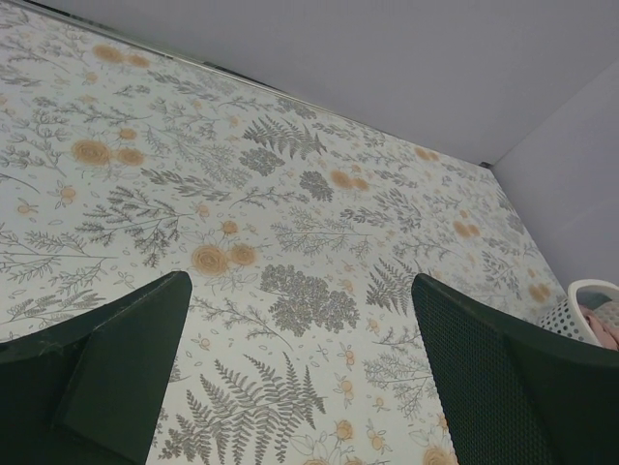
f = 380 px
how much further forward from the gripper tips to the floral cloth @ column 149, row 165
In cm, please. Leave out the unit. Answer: 27.0
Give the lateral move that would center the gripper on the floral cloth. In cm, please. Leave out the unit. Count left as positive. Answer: 18.2
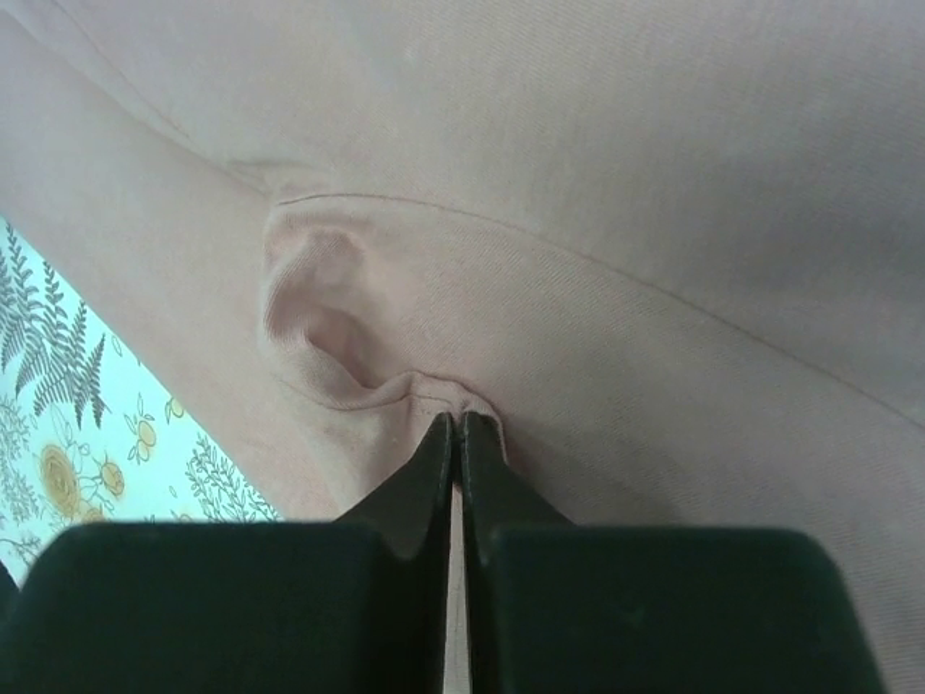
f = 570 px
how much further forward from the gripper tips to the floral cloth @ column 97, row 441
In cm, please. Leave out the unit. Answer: 6.1
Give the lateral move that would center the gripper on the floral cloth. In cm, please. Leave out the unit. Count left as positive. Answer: 17.7
